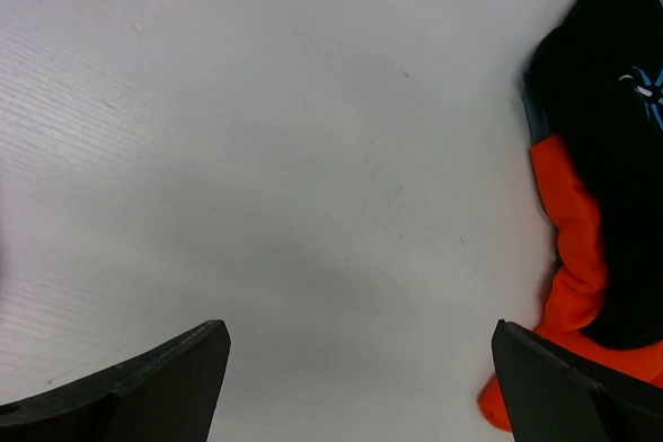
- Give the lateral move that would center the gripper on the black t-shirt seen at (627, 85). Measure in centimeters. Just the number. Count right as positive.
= 18.0
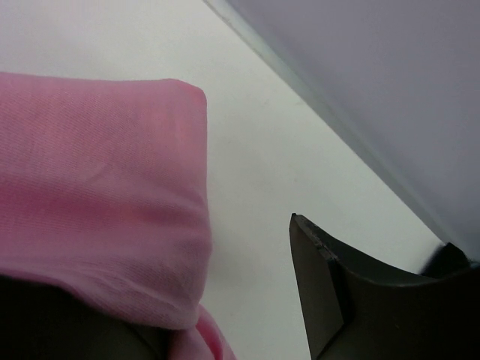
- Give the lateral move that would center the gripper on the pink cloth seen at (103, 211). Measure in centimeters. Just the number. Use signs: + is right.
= -10.8
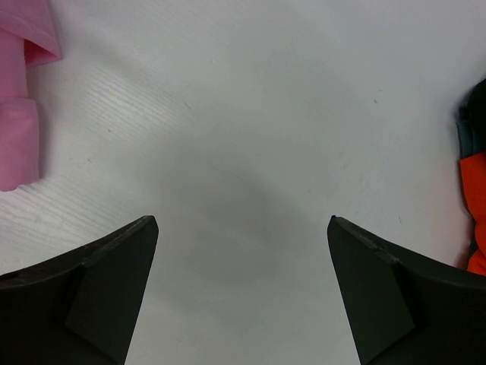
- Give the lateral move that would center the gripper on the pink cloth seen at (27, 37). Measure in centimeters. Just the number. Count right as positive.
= -12.5
